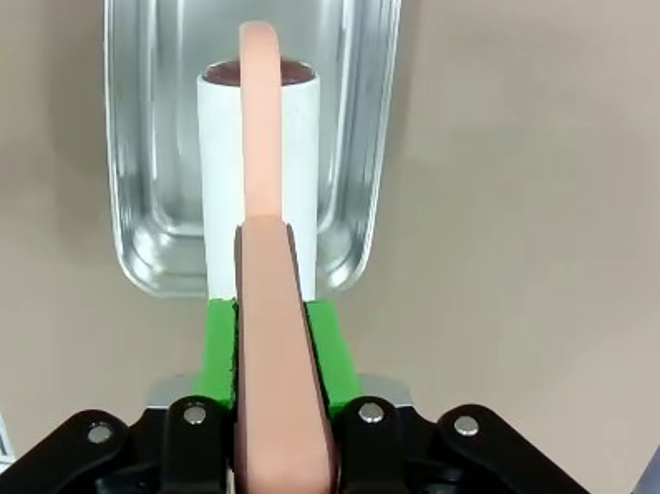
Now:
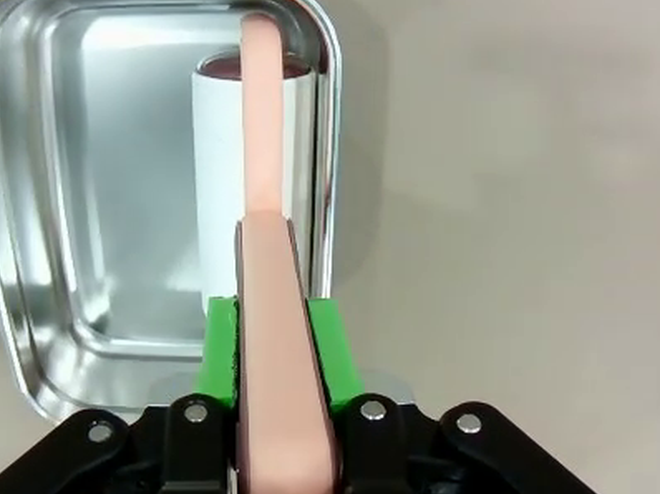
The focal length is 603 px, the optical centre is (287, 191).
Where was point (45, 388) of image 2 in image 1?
[137, 259]
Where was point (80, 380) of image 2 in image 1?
[159, 259]
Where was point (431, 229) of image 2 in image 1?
[451, 138]
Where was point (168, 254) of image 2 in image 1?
hidden
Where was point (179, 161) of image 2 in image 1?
hidden
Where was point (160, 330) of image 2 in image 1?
hidden
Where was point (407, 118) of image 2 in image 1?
[436, 47]
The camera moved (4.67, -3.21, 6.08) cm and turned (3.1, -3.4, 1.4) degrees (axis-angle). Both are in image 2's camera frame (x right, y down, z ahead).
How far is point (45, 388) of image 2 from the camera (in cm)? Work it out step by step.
In image 1: (137, 259)
Lens distortion: too large to triangulate
Depth by eye ≈ 23.5 cm
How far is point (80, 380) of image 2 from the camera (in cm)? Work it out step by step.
In image 1: (159, 259)
Lens distortion: too large to triangulate
Depth by eye ≈ 25.4 cm
